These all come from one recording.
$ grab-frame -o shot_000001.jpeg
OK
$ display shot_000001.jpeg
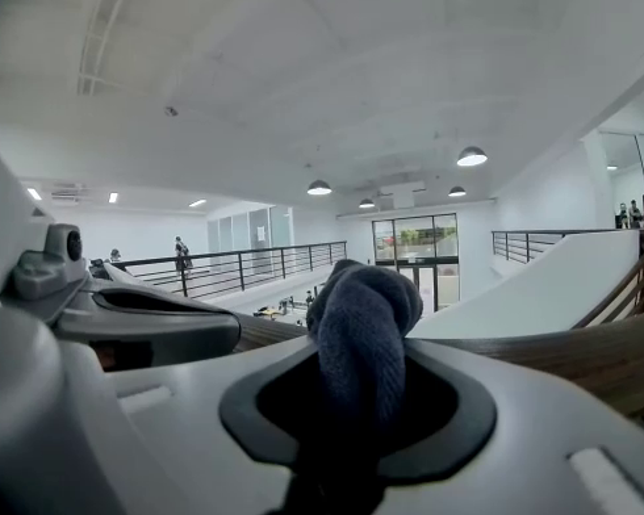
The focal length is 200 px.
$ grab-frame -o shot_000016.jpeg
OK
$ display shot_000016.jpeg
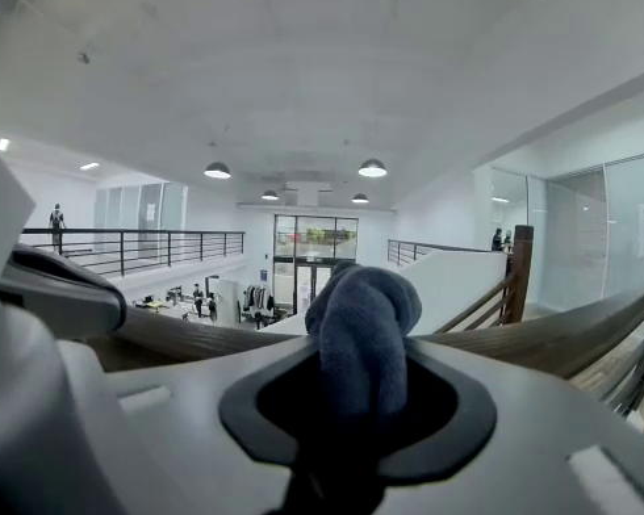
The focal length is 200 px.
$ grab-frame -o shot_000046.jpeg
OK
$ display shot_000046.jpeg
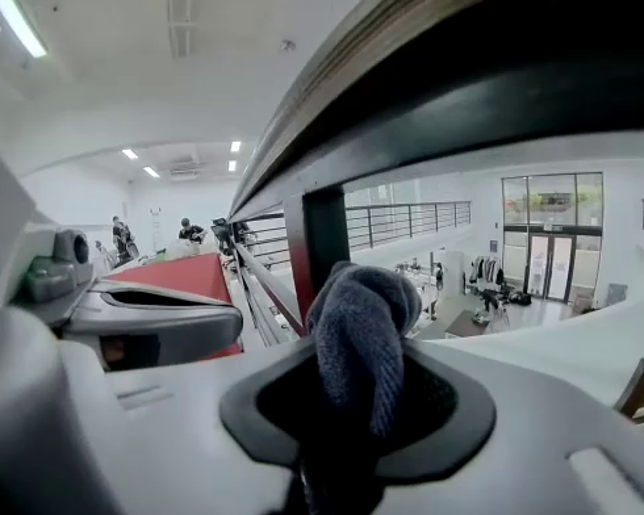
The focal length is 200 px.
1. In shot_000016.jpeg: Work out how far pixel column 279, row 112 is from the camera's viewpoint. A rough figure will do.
3.4 m
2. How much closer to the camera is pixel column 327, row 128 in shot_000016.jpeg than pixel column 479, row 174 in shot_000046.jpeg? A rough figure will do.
1.5 m
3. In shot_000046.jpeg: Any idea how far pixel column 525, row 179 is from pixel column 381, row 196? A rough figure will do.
5.1 m
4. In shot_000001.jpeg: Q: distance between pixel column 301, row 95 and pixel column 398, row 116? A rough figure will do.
1.9 m
